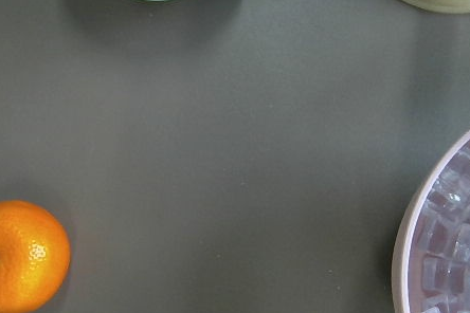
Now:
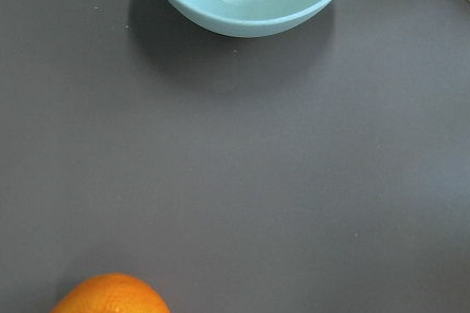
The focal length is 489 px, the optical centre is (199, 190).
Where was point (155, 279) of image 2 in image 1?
[62, 212]
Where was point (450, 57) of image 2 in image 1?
[346, 27]
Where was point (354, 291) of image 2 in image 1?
[235, 233]
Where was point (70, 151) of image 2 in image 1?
out of view
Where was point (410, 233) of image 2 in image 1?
[291, 184]
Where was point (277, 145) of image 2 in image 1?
[180, 100]
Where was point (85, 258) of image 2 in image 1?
[4, 190]
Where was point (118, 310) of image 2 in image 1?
[8, 226]
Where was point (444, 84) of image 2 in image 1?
[337, 51]
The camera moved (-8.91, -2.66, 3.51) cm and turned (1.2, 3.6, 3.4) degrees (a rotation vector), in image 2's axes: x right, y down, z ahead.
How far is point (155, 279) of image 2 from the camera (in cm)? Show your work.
Match in image 1: (62, 212)
Lens distortion: small
Without the rotation = (62, 212) rotated by (-1.2, -3.6, -3.4) degrees = (30, 232)
Parallax in x = 30 - 155 = -125 px
Pixels from centre = 30 - 199 = -169 px
Depth = (focal length × move right - pixels from centre × move ahead) / parallax = (489 × (-8.91) - (-169) × 3.51) / (-125) = (-4356.99 - (-593.19)) / (-125) = -3763.8 / (-125) = 30.1 cm
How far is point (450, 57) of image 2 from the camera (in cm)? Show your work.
Match in image 1: (346, 27)
Lens distortion: small
Without the rotation = (346, 27) rotated by (-1.2, -3.6, -3.4) degrees = (303, 33)
Parallax in x = 303 - 450 = -147 px
Pixels from centre = 303 - 199 = 104 px
Depth = (focal length × move right - pixels from centre × move ahead) / parallax = (489 × (-8.91) - 104 × 3.51) / (-147) = (-4356.99 - 365.04) / (-147) = -4722.03 / (-147) = 32.1 cm
